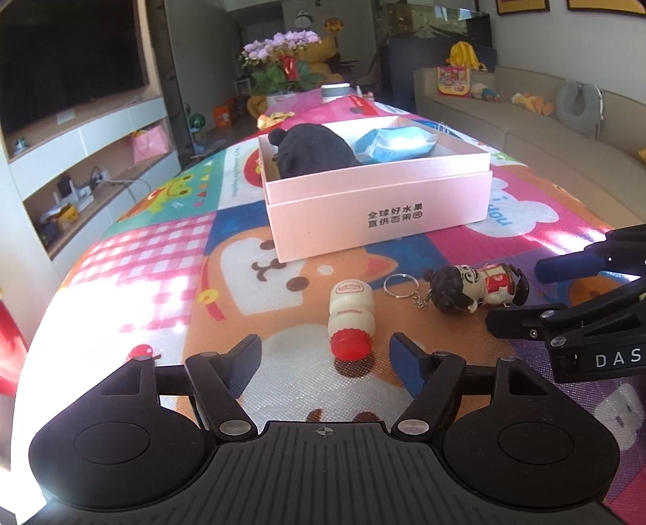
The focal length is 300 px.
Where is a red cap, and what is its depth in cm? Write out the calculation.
Pixel: (351, 343)
Opposite edges: (330, 344), (372, 344)
Apparent span = 372 − 330 = 42 px
Actual span ≈ 2.2 cm
Distance from the camera = focal length × actual span ÷ apparent span = 300 × 2.2 ÷ 42 = 15.7 cm
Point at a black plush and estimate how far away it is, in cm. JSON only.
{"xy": [310, 148], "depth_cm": 24.3}
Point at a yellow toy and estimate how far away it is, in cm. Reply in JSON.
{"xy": [532, 103], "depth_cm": 121.4}
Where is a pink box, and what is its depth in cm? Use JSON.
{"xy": [326, 212], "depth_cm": 22.1}
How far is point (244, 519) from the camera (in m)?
0.034
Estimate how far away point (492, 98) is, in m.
1.421
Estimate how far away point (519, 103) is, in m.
1.311
